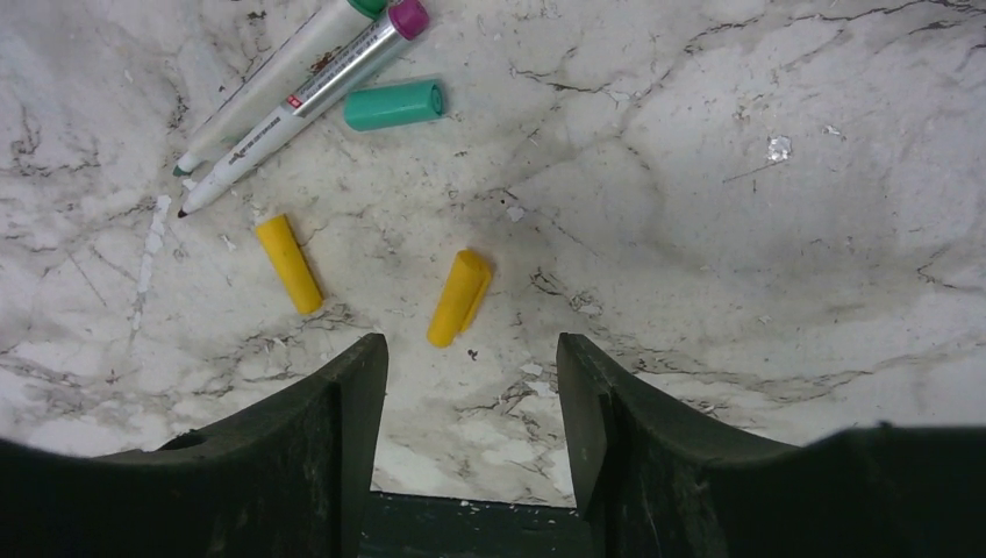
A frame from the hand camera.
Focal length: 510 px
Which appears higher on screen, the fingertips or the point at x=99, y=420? The fingertips.
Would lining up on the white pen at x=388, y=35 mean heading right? No.
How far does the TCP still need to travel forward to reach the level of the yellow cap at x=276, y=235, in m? About 0.057 meters.
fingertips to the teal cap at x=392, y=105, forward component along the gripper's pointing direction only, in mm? About 62 millimeters.
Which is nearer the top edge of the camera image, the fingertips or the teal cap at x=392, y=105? The teal cap at x=392, y=105.
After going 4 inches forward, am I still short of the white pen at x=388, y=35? No.
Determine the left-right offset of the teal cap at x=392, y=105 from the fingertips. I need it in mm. Left: 25 millimeters.
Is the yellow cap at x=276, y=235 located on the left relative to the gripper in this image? Yes.
